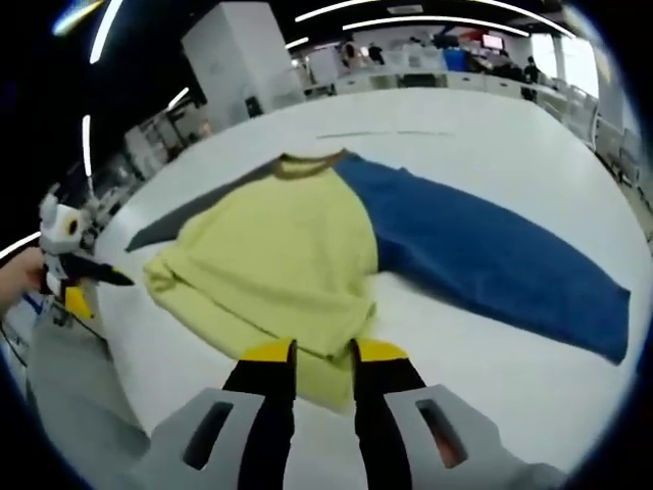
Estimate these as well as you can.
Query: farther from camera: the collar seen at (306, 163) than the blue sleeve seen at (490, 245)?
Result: yes
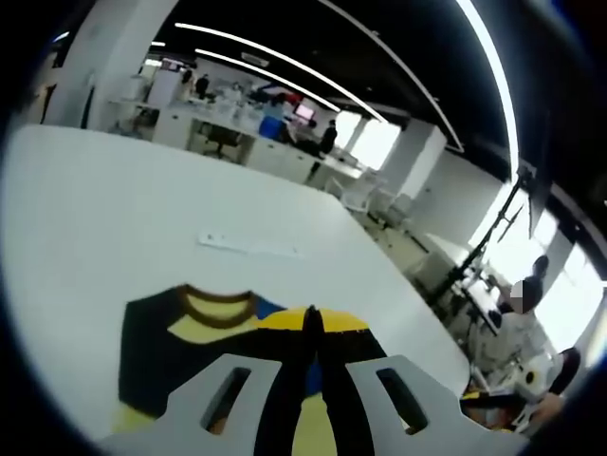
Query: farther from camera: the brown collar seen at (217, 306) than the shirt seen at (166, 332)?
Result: yes
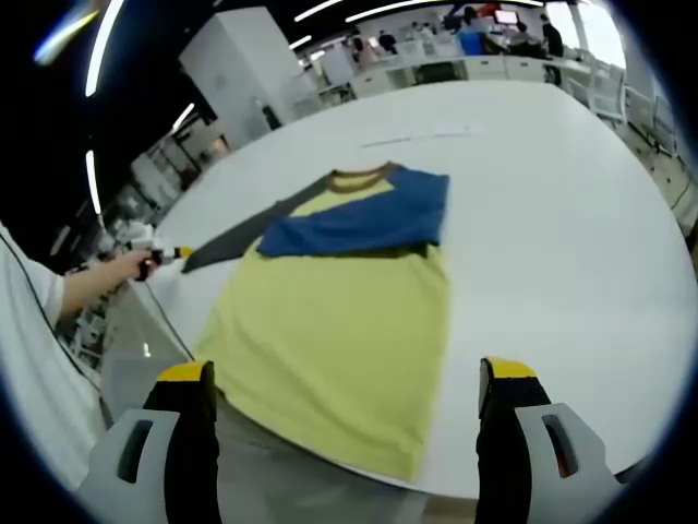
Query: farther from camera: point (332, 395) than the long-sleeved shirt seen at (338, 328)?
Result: no
